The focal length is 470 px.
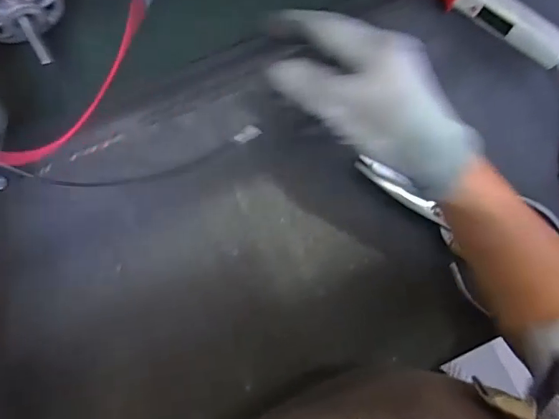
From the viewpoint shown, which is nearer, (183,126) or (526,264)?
(526,264)

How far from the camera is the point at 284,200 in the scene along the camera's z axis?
0.426 meters

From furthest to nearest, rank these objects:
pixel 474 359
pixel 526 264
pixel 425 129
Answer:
pixel 474 359
pixel 526 264
pixel 425 129

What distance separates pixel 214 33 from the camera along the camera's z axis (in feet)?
1.430

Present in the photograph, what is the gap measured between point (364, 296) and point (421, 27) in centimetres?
27.3

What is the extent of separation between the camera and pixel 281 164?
1.402 ft

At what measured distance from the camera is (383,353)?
406 millimetres

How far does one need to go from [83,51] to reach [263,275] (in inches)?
10.61

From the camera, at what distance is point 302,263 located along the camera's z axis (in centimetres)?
42.0

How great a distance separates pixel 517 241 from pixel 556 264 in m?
0.033

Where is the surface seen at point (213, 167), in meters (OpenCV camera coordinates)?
(-0.060, -0.038, 0.423)

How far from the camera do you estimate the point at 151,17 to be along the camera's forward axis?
0.426 metres

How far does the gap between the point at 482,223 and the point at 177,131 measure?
269mm

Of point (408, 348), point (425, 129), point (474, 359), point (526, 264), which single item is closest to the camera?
point (425, 129)

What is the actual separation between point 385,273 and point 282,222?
10.4cm

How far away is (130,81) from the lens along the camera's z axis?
42.7 cm

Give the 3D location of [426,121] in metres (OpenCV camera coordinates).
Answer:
(0.090, -0.054, 0.288)

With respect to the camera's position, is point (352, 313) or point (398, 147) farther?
point (352, 313)

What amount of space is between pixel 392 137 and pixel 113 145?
25.8cm

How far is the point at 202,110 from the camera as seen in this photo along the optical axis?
0.432 m

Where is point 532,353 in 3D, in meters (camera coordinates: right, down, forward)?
(0.183, 0.104, 0.339)

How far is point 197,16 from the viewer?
1.428 feet

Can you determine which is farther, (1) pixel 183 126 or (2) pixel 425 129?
(1) pixel 183 126
